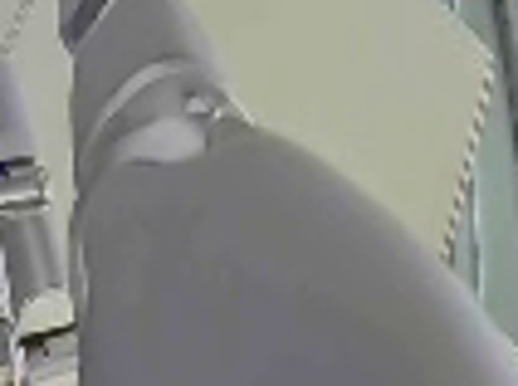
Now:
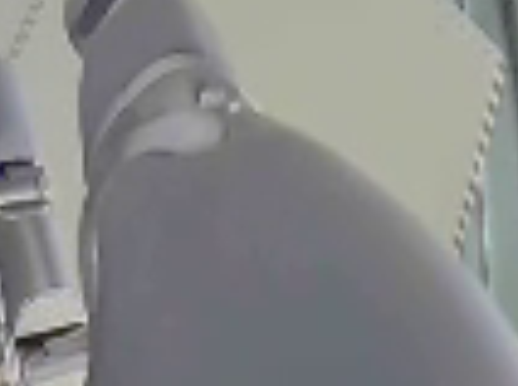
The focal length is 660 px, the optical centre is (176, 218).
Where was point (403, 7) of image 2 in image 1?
[393, 6]
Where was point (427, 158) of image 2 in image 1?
[416, 158]
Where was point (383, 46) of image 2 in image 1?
[372, 46]
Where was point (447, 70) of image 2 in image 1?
[436, 70]
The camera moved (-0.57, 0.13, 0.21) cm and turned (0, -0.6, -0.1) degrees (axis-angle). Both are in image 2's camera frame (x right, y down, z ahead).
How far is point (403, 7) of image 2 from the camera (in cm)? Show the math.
Match in image 1: (393, 6)
Lens distortion: too large to triangulate
Estimated depth ~ 121.9 cm
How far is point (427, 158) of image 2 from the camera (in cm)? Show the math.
Match in image 1: (416, 158)
Lens distortion: too large to triangulate
Estimated depth ~ 125.3 cm
